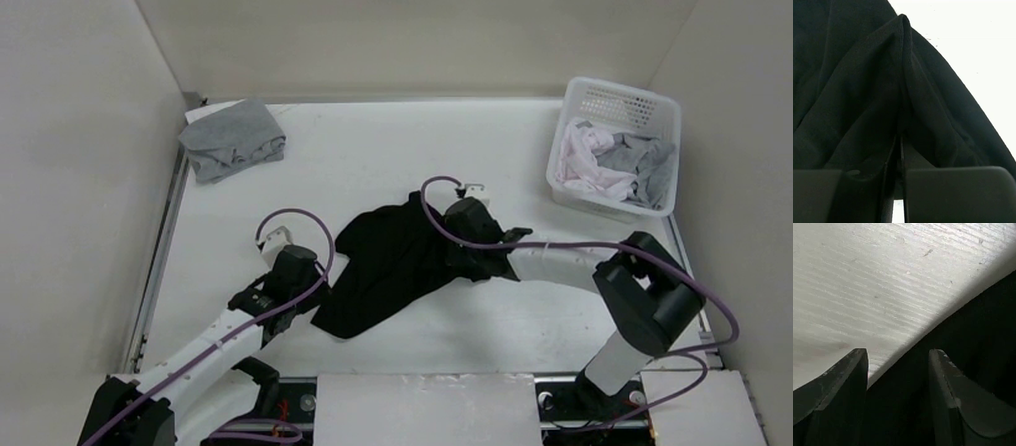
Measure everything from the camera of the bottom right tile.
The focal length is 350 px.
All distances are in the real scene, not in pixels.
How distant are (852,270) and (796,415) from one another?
85mm

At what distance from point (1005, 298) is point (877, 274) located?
66mm

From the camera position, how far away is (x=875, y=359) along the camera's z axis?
0.168 m

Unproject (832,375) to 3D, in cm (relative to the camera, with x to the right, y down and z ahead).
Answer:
(-2.3, 1.3, 11.1)

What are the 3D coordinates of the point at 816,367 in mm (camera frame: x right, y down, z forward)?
(-40, 15, 159)

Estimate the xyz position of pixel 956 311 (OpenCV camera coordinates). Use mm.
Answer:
(26, -12, 176)

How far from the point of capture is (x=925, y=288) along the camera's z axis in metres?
0.166

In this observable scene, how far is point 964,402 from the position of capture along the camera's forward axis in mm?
86

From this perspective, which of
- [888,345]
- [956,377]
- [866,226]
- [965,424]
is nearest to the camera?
[965,424]

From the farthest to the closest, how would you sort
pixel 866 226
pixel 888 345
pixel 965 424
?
1. pixel 888 345
2. pixel 866 226
3. pixel 965 424

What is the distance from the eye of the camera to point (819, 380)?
10.6 cm

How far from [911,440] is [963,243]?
10.4 cm

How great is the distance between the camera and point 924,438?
185 millimetres

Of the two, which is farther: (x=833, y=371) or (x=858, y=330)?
(x=858, y=330)

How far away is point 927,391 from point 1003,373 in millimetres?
42

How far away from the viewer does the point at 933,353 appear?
0.441ft

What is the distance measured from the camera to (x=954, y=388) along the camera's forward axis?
9.7 centimetres

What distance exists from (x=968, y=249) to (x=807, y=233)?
76 mm

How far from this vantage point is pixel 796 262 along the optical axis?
0.466 feet

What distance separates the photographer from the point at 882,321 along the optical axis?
0.163m

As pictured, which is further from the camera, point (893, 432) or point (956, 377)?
point (893, 432)

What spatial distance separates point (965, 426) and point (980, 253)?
12.0 cm
